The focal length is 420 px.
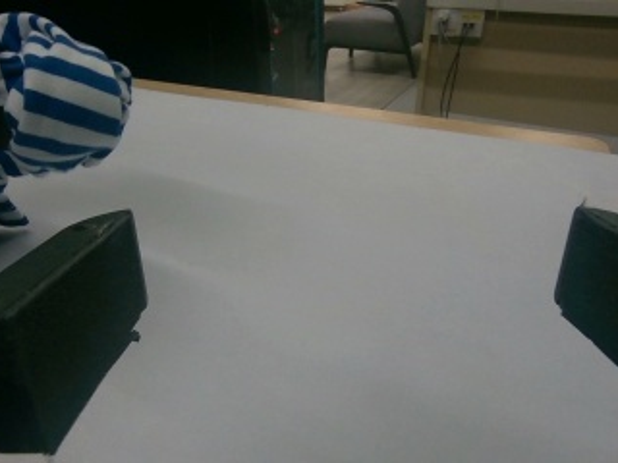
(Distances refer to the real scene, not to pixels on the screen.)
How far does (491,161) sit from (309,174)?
0.574 ft

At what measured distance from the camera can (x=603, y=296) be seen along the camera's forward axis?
0.077 m

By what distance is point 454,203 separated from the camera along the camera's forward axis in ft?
1.092

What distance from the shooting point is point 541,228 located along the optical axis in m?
0.300

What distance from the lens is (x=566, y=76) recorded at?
4.414 feet

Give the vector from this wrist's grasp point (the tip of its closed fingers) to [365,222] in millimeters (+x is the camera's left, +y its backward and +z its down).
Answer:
(-31, -201, -13)

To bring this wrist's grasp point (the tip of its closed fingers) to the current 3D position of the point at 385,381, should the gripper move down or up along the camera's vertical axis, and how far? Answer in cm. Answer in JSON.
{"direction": "down", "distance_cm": 6.4}

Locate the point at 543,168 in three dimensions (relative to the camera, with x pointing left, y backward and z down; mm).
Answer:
(-217, -381, -58)

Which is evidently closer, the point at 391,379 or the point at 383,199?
the point at 391,379

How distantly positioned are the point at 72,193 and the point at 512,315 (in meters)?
0.351

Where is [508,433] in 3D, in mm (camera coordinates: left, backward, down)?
(-84, -174, 85)

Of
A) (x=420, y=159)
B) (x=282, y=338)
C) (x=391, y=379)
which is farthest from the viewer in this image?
(x=420, y=159)

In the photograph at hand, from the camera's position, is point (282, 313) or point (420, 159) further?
point (420, 159)

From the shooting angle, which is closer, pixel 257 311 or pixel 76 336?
pixel 76 336

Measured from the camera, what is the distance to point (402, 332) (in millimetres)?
222

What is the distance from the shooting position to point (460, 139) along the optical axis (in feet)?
1.457

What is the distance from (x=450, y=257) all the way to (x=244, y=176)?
198 millimetres

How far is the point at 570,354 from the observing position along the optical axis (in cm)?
20.7

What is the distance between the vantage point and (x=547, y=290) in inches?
9.70

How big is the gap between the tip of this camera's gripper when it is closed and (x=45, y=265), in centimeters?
7.0

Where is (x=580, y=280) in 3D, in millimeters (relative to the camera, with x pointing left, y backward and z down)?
(-55, -82, 10)

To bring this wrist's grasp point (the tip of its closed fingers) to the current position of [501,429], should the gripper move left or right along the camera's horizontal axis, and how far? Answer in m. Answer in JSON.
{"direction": "right", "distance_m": 0.070}

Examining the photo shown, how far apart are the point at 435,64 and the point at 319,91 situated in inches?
32.80

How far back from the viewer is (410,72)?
138.55 inches

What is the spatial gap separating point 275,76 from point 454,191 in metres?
1.591

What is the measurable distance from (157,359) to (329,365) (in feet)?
0.284

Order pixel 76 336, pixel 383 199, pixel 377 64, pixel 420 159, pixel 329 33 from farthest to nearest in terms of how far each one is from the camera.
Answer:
pixel 377 64 → pixel 329 33 → pixel 420 159 → pixel 383 199 → pixel 76 336
